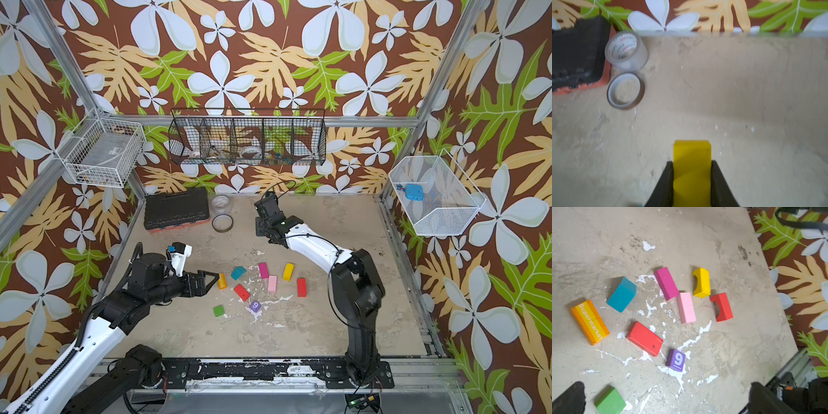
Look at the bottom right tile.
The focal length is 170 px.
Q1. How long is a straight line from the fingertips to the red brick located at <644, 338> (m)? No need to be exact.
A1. 0.19 m

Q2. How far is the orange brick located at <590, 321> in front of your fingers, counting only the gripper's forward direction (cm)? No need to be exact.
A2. 14 cm

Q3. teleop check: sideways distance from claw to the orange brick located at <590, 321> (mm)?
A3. left: 107 mm

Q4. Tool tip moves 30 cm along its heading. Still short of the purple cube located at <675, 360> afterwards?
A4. no

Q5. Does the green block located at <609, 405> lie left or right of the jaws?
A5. left

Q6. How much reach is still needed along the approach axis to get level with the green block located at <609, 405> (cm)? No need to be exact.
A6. 8 cm

